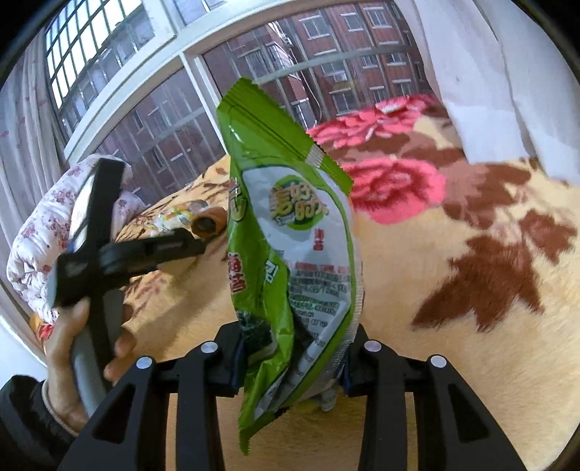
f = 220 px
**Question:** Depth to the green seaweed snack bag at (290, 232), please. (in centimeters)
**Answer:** 7.2

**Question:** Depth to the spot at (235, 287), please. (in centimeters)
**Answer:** 7.8

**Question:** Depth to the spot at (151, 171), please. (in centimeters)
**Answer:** 80.0

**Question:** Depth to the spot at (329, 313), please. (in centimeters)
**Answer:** 7.2

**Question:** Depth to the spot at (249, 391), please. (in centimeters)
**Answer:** 7.8

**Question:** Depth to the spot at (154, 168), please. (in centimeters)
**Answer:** 79.2

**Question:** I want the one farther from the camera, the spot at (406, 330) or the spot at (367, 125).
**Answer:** spot at (367, 125)

